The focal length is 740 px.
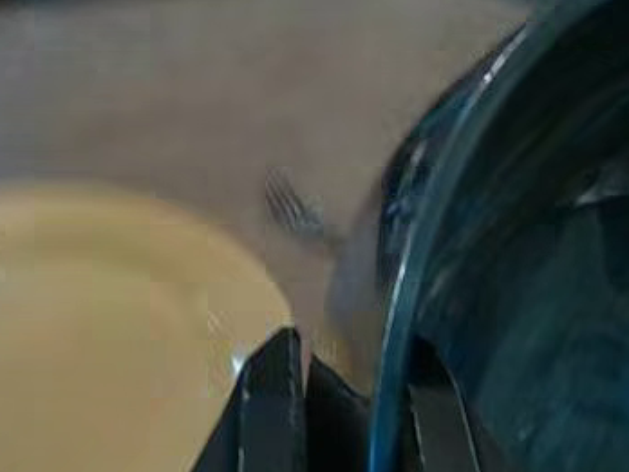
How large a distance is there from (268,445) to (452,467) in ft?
0.059

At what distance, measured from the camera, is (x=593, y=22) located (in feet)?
0.309

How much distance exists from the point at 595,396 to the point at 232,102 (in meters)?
0.366

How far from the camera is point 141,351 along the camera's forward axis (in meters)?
0.258

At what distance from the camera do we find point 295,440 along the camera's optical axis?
74 millimetres

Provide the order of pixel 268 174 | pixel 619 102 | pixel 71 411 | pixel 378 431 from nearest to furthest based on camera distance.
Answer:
pixel 378 431
pixel 619 102
pixel 71 411
pixel 268 174

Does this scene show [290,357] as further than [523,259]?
No

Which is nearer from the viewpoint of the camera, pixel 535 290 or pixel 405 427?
pixel 405 427

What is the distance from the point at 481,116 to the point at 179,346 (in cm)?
20.1

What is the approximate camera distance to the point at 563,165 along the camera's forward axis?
0.427 ft

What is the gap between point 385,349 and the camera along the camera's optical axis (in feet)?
0.240

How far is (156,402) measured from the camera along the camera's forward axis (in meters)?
0.240

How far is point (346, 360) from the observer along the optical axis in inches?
3.15

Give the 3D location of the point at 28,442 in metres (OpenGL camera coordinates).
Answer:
(-0.088, -0.063, -0.221)

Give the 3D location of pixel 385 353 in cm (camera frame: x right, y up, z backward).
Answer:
(0.7, -1.2, -7.3)

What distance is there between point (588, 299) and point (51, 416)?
0.168 m

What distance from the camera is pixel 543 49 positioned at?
0.086 metres

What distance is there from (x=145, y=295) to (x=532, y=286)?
178 mm

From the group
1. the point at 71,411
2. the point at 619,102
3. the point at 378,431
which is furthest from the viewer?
the point at 71,411

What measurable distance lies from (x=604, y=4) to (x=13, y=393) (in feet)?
0.693

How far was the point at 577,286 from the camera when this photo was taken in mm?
141

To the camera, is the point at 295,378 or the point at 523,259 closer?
the point at 295,378

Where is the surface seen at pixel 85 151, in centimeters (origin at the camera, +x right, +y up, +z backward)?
(-12.5, 4.6, -39.8)
